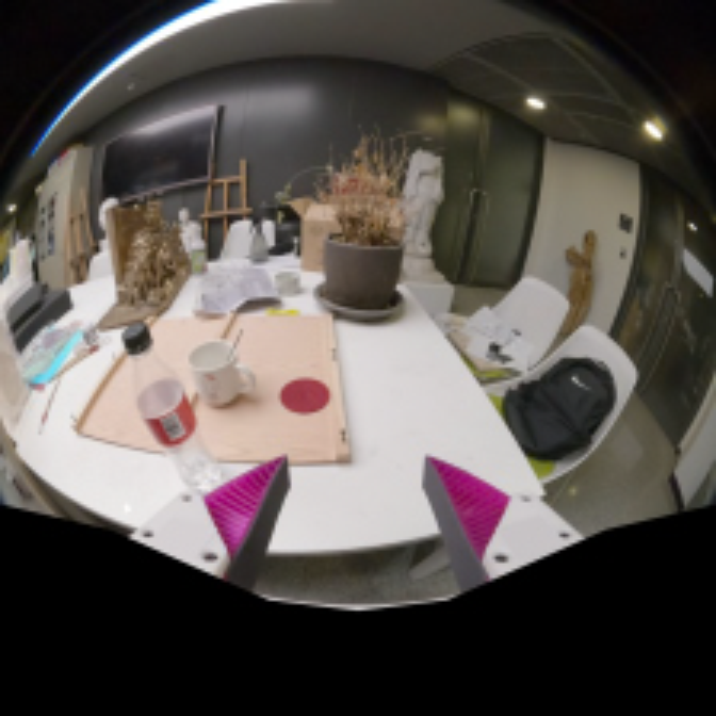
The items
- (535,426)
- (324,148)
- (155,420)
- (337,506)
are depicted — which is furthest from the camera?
(324,148)

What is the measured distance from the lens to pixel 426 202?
6.659 feet

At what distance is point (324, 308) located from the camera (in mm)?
800

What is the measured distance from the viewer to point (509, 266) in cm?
337.7

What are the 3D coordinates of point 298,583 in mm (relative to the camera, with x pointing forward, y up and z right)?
(826, -926, -248)

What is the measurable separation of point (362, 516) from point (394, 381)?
0.29 m

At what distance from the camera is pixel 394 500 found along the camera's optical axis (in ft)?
1.13

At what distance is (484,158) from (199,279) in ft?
10.74

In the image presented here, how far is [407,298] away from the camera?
93.0 cm

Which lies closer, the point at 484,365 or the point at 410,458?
the point at 410,458

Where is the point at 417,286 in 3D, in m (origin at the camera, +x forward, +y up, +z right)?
(2.255, 0.588, 0.479)

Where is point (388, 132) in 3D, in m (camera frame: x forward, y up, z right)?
(2.069, 2.206, 0.282)

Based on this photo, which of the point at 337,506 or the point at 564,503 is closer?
the point at 337,506

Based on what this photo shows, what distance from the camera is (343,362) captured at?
1.951 feet

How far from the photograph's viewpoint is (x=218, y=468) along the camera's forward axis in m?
0.32

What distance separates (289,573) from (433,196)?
2.65 m

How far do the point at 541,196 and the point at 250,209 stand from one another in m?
3.73

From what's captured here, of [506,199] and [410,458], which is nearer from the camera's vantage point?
[410,458]

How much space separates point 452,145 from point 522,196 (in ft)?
4.07

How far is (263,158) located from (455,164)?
6.768 ft

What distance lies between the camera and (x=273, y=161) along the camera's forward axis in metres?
2.02

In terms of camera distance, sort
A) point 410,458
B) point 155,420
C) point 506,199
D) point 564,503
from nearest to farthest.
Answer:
point 155,420 < point 410,458 < point 564,503 < point 506,199

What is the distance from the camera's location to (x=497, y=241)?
10.220ft
